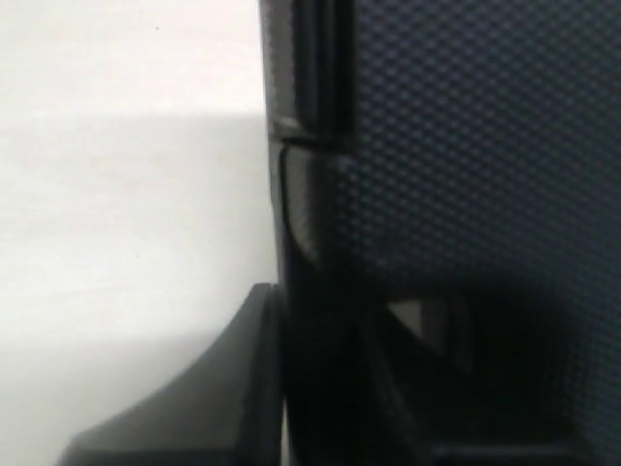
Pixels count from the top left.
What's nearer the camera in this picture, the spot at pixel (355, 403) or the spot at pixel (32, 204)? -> spot at pixel (355, 403)
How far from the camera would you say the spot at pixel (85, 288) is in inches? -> 7.7
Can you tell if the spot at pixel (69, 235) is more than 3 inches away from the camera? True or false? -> True
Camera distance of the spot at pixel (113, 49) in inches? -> 9.0
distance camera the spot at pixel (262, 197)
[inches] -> 8.7
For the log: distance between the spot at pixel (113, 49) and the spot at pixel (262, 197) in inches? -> 4.0
